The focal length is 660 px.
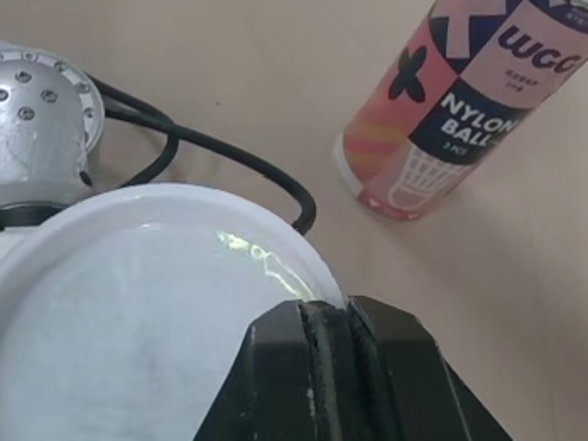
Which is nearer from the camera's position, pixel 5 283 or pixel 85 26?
pixel 5 283

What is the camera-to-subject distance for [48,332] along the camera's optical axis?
0.351 ft

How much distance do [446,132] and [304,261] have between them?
0.701ft

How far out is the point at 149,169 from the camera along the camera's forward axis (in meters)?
0.31

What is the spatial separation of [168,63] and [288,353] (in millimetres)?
308

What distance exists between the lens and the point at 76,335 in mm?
108

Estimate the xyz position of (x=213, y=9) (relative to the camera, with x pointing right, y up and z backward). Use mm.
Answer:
(-47, 123, -396)

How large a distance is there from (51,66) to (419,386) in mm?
227

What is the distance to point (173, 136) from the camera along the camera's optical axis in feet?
1.03

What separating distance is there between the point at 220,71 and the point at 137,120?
0.262ft

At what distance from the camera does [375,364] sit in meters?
0.07

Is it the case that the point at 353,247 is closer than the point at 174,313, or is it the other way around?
the point at 174,313

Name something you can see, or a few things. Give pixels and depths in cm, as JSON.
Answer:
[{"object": "lid", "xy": [92, 418], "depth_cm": 10.5}]

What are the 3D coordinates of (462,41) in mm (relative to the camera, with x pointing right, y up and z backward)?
(69, 74, -283)

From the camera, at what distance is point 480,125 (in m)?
0.30

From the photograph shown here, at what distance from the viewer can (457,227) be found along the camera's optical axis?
377 millimetres

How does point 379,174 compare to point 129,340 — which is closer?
point 129,340

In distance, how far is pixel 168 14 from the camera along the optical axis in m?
0.38
